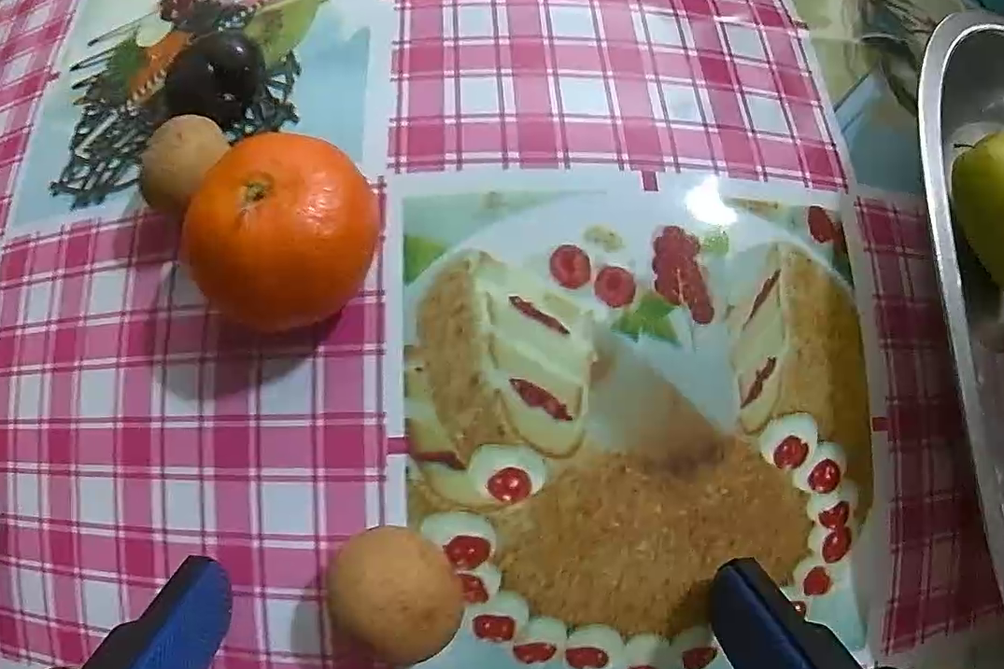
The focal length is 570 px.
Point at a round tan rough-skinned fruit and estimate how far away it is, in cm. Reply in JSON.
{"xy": [393, 589], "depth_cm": 9.4}
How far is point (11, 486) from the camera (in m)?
0.120
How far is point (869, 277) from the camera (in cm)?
12.1
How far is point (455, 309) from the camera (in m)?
0.122
